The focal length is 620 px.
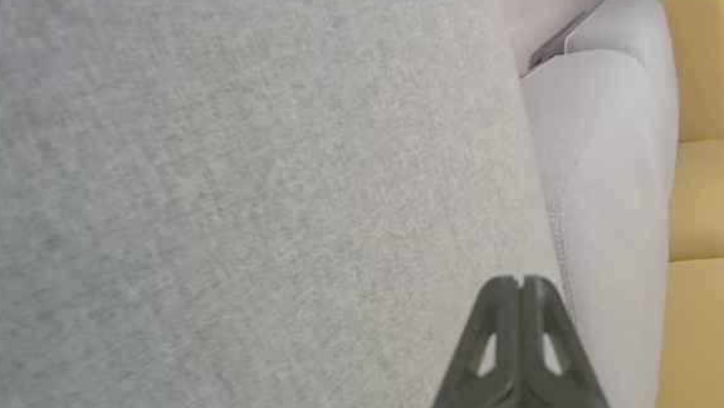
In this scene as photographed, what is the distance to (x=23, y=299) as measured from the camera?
0.398 feet

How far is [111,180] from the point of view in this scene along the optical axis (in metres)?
0.136

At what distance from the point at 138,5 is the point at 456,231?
151 mm

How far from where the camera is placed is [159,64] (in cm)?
14.9

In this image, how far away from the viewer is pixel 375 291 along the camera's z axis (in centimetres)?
20.2

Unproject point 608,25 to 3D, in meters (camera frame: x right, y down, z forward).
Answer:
(0.735, -0.544, 1.774)

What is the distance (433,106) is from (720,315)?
1.341m

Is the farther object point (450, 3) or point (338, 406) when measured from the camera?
point (450, 3)

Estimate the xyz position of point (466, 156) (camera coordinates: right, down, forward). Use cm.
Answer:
(4.8, -2.2, 28.2)

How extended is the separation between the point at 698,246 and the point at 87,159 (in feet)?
5.936

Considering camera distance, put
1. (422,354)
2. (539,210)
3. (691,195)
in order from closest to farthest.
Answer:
(422,354)
(539,210)
(691,195)

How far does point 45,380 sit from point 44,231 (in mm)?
27

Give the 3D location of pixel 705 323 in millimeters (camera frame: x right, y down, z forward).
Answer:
(786, 273, 1277)

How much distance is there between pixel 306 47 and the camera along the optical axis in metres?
0.191

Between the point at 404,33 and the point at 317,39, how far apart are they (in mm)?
57

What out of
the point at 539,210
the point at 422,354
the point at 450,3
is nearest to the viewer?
the point at 422,354

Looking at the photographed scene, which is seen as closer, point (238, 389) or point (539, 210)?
point (238, 389)

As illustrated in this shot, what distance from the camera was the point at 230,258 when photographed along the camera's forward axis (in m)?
0.158

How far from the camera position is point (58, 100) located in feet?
0.429

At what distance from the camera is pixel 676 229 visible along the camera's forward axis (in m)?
1.728

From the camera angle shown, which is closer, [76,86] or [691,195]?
[76,86]

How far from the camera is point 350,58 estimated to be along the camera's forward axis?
209mm

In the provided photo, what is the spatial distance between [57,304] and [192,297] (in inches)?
1.13
